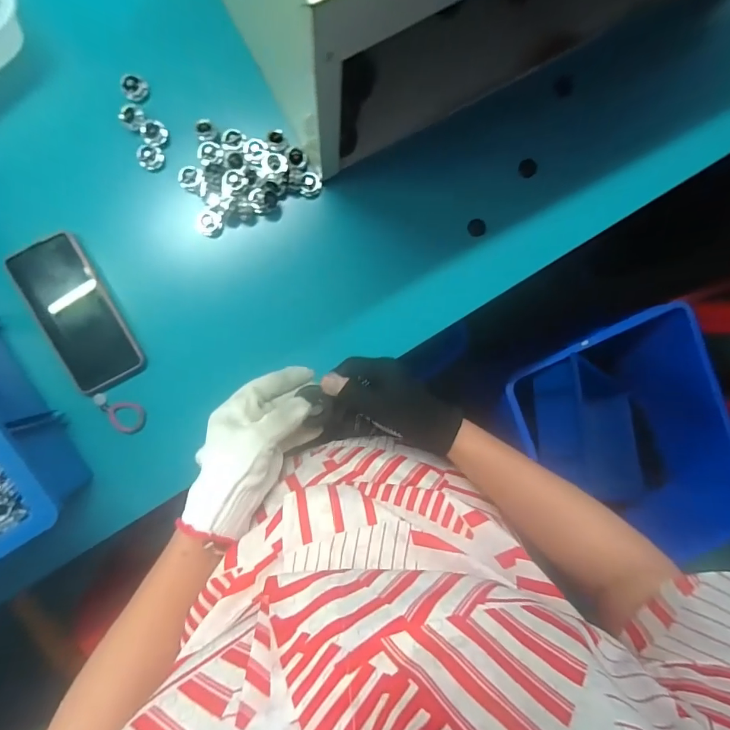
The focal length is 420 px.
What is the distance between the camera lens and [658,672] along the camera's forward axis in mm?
233

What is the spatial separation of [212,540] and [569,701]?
0.249 metres

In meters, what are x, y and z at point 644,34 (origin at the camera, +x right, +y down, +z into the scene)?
(0.384, -0.454, 0.581)

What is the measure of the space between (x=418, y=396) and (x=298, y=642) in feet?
0.733

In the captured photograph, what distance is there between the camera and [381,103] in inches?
19.81

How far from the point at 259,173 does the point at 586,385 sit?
101.9 cm

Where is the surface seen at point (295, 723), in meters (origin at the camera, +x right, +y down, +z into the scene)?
(-0.030, 0.157, 0.186)

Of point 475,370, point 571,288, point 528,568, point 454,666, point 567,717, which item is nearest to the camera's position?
point 567,717

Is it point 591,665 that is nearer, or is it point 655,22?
point 591,665

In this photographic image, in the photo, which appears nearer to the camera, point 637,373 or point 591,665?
point 591,665

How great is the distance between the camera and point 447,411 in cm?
38.8

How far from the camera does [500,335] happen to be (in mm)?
2270

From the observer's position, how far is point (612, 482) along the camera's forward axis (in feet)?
4.007

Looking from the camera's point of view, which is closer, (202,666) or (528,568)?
(202,666)

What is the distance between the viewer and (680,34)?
58.2 centimetres

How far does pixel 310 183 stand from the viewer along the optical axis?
1.616ft

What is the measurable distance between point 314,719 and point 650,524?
5.303 feet

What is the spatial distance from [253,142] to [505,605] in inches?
20.16

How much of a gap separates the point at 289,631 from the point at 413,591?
2.80 inches

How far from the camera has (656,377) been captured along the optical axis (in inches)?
47.39

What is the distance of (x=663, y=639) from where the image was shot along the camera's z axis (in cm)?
25.6

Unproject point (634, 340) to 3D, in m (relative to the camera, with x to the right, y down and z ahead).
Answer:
(0.765, -0.068, 1.202)

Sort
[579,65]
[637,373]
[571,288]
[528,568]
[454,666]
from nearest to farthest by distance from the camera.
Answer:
1. [454,666]
2. [528,568]
3. [579,65]
4. [637,373]
5. [571,288]
